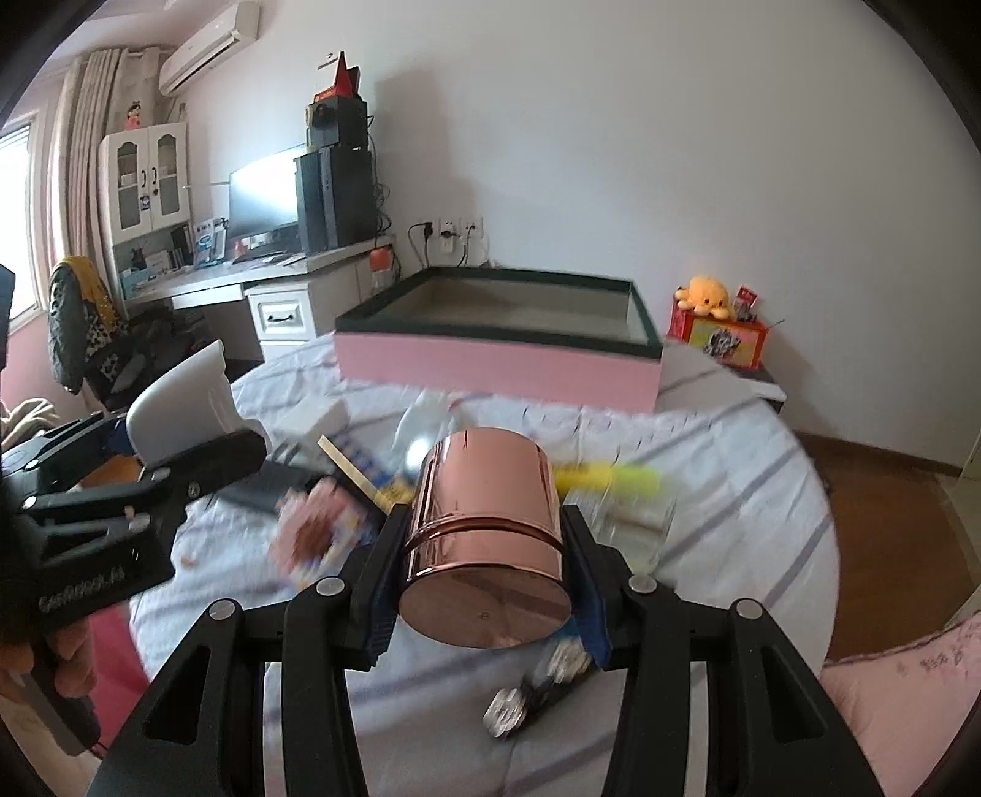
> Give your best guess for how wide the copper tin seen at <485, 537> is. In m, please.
It measures about 0.038 m.
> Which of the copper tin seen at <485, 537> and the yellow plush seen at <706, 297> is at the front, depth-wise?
I'd say the copper tin.
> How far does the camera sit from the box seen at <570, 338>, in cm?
I'd say 26.8 cm.
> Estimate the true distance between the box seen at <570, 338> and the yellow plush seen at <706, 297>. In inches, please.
About 40.7 in, straight-line.
